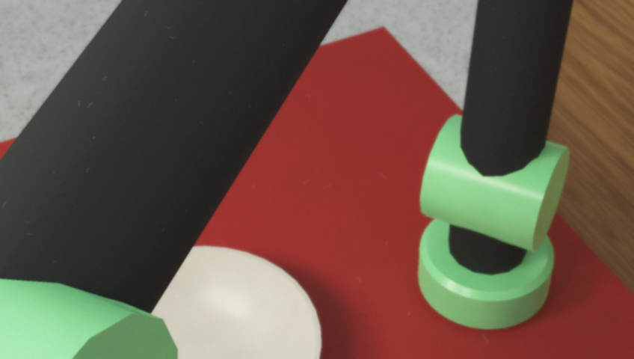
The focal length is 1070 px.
Subtracting the depth of point (16,277) from that of point (422,188) gives 41.1 cm.
From the lens, point (553,136) is about 112.1 cm away.
Between point (495,327) and point (90,84), the one that lies farther from the camera is point (495,327).
From point (553,136) to point (422,188) it is 52.4 cm.
The range from the camera to point (315,324) is 63.7 cm.
